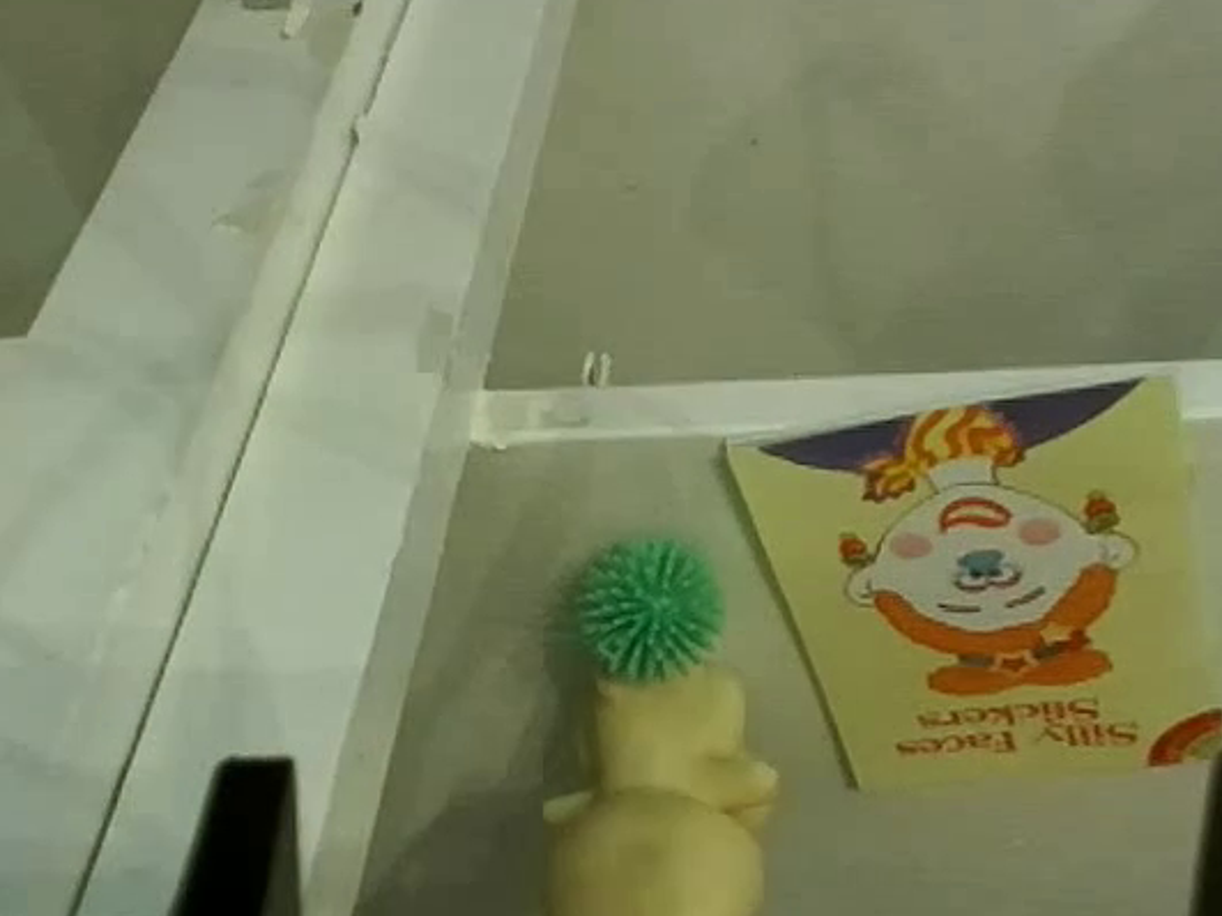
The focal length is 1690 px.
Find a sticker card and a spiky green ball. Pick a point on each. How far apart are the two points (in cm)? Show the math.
Sticker card: pixel (1009, 588), depth ~ 44.1 cm
Spiky green ball: pixel (652, 613), depth ~ 43.9 cm
Gap in the image plane ~ 9.4 cm
Depth gap = 44.1 - 43.9 = 0.2 cm
Total distance = sqrt(gap in the image plane**2 + depth gap**2) = sqrt(9.4**2 + 0.2**2) = 9.4 cm
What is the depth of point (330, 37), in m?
0.477
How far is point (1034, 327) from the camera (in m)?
0.720
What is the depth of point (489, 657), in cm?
50.9
